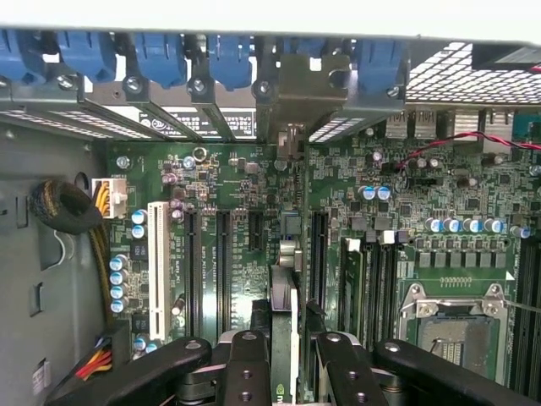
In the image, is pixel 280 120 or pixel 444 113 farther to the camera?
pixel 444 113

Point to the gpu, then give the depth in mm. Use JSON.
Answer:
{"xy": [287, 254], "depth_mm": 161}

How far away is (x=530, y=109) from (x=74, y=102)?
0.737ft

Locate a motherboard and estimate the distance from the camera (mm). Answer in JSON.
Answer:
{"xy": [423, 203], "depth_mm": 219}

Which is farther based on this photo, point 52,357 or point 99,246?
point 99,246

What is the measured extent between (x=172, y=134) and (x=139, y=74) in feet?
0.297

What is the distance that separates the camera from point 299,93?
0.331 feet

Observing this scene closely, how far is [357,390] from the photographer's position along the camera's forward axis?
0.076 metres

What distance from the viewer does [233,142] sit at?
211 millimetres

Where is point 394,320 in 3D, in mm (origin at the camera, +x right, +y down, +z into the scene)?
(84, 77, 224)

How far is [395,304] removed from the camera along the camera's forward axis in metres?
0.223

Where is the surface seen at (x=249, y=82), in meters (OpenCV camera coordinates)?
(-0.006, -0.037, 0.098)

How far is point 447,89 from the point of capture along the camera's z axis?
0.500 ft

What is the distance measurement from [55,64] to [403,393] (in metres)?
0.140

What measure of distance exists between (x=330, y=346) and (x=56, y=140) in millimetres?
163

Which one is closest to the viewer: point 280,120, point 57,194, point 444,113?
point 280,120

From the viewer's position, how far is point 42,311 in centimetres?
16.1

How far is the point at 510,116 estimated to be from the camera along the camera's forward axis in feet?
0.611

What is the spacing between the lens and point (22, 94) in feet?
0.331
